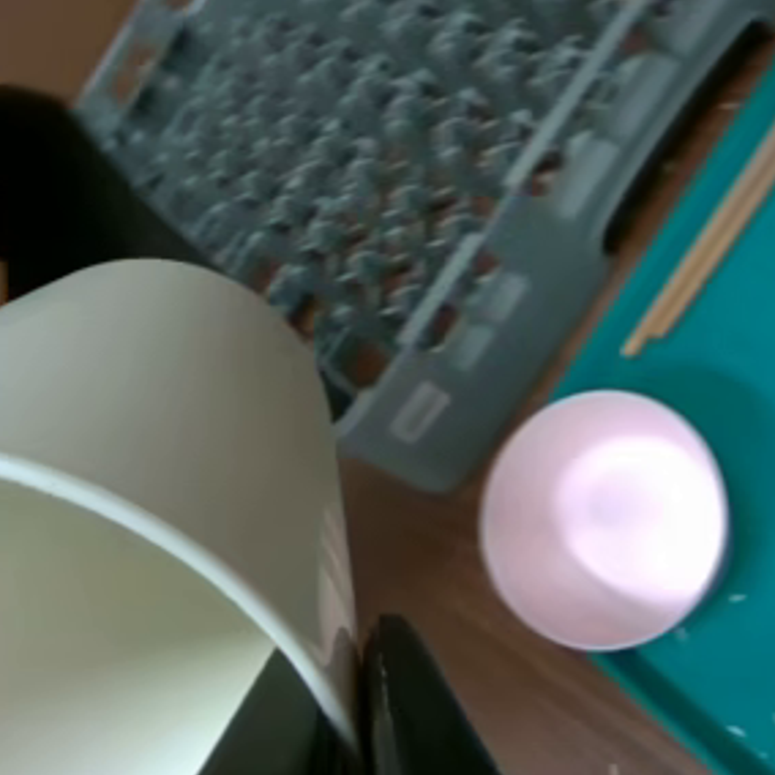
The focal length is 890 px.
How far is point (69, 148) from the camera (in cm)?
21.9
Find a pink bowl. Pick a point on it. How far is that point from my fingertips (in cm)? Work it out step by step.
Where the fingertips would meet: pixel (347, 659), depth ~ 9.5 cm
Pink bowl: pixel (604, 519), depth ~ 43.9 cm
Ahead = object depth - fingertip depth = 43.9 - 9.5 = 34.4 cm
Right of the fingertips ~ 12.7 cm
Down from the fingertips ~ 5.7 cm
Total distance = sqrt(ahead**2 + right**2 + down**2) = sqrt(34.4**2 + 12.7**2 + 5.7**2) = 37.1 cm
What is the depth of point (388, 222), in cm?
61.0
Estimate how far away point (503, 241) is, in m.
0.452
